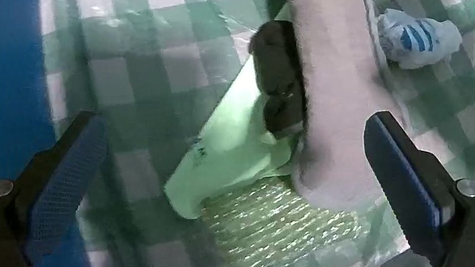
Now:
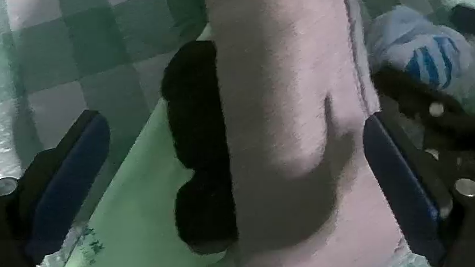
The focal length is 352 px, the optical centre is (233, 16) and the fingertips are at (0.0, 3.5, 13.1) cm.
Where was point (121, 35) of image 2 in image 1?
[224, 17]
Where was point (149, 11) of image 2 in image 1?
[241, 3]
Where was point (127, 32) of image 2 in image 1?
[228, 16]
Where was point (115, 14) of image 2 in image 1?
[219, 4]
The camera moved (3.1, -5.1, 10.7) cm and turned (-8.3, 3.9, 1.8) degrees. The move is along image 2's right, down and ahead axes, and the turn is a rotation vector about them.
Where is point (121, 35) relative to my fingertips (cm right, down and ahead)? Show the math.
In image 1: (224, 17)
Lens distortion: small
With the camera's turn undone = (224, 17) rotated by (8.3, -3.9, -1.8) degrees = (199, -34)
Parallax in x = 199 - 121 = 78 px
Pixels from centre = 199 - 233 = -34 px
Depth = (focal length * move right - pixels from centre * move ahead) / parallax = (352 * 3.1 - (-34) * 10.7) / 78 = (1091.2 - (-363.8)) / 78 = 1455 / 78 = 18.7 cm
Right of the camera: about -6.2 cm
Down from the camera: about 1.0 cm
From the fingertips = (right, down, depth) - fingertips = (-6.2, 1.0, 18.7) - (0.0, 3.5, 13.1) = (-6.2, -2.5, 5.6) cm
Between the fingers? no
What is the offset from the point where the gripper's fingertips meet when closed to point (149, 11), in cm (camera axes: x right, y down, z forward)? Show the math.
In image 1: (241, 3)
Lens distortion: small
With the camera's turn undone = (241, 3) rotated by (8.3, -3.9, -1.8) degrees = (216, -49)
Parallax in x = 216 - 149 = 67 px
Pixels from centre = 216 - 233 = -17 px
Depth = (focal length * move right - pixels from centre * move ahead) / parallax = (352 * 3.1 - (-17) * 10.7) / 67 = (1091.2 - (-181.9)) / 67 = 1273.1 / 67 = 19.0 cm
Right of the camera = (x - centre x) * depth / focal length = (149 - 233) * 19.0 / 352 = -4.5 cm
Down from the camera = (y - centre y) * depth / focal length = (11 - 16) * 19.0 / 352 = -0.3 cm
From the fingertips = (right, down, depth) - fingertips = (-4.5, -0.3, 19.0) - (0.0, 3.5, 13.1) = (-4.5, -3.8, 5.9) cm
Between the fingers? no
